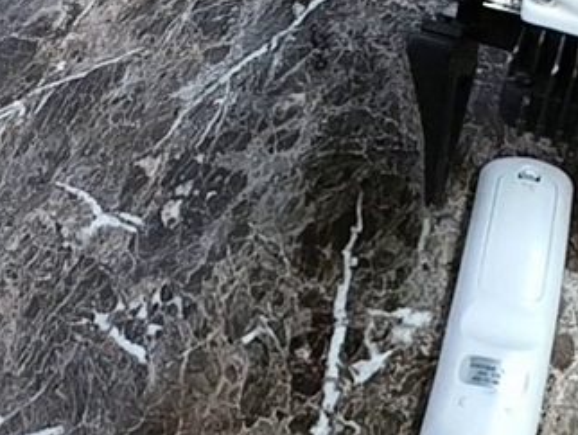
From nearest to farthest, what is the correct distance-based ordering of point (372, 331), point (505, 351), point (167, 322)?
point (505, 351) < point (372, 331) < point (167, 322)

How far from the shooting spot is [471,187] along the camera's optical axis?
290 millimetres

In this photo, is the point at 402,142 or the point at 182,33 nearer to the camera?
the point at 402,142

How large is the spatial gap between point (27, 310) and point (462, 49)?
0.824ft

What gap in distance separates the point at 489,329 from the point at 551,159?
0.347 feet

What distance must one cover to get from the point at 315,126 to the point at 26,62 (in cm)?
23.1

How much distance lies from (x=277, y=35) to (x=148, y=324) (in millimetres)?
190

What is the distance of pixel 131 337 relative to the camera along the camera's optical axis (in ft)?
0.95

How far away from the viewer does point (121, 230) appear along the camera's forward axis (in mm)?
320

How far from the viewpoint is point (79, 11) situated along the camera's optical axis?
0.43m

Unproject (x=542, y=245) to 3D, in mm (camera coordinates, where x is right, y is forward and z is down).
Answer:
(107, 246, 12)

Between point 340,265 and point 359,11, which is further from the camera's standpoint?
point 359,11

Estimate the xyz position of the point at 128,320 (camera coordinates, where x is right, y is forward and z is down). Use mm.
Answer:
(-79, 294, 51)

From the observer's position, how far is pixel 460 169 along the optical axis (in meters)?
0.30

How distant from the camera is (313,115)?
33.2cm

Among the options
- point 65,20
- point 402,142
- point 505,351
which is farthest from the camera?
point 65,20

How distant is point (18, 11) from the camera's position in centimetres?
44.7

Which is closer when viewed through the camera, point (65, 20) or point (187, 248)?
point (187, 248)

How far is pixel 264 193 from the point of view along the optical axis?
313 millimetres

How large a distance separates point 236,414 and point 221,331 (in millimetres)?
40

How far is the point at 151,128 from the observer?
1.154 ft

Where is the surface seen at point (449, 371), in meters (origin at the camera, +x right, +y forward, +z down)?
(0.062, 0.232, 0.061)

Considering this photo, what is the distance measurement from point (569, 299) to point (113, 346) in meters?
0.21
